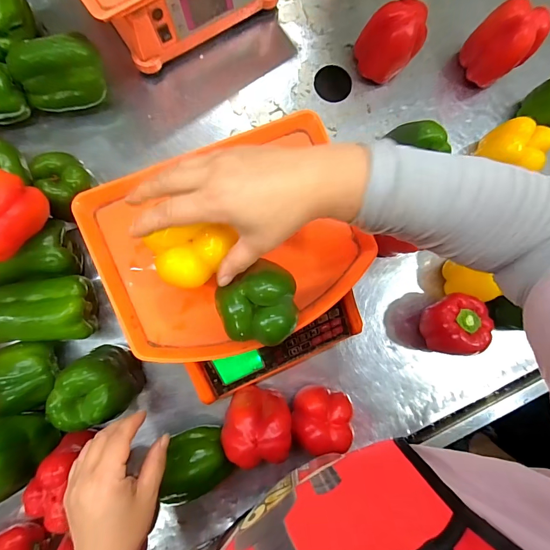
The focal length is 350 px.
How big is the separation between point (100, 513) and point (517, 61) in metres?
0.74

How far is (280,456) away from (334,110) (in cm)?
48.4

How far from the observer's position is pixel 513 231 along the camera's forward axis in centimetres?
25.9

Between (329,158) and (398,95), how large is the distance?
0.39 metres

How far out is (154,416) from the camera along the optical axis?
474mm

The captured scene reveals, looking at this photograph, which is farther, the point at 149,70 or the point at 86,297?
the point at 149,70

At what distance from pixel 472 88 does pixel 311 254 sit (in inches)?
16.39

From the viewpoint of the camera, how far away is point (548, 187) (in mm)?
255

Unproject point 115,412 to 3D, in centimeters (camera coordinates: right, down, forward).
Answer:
(-18.1, 15.7, 38.9)

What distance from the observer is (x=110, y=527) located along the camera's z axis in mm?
294

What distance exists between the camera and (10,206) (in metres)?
0.36

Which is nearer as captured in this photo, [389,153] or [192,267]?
[389,153]

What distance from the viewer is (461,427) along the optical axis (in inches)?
18.95

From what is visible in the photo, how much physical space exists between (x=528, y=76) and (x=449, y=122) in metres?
0.16

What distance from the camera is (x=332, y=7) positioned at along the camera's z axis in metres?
0.55

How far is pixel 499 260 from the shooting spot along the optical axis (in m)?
0.28

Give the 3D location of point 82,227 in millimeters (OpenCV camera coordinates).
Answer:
(-199, -49, 361)

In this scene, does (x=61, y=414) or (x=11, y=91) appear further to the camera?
(x=11, y=91)

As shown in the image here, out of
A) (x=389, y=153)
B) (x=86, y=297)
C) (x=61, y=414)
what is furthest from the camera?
(x=86, y=297)

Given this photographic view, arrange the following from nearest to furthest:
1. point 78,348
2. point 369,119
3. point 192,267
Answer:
point 192,267 → point 78,348 → point 369,119

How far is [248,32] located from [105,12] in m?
0.23

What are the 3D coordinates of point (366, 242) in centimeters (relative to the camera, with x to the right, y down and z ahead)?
(10.4, -3.6, 39.2)

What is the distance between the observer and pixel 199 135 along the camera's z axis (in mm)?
513
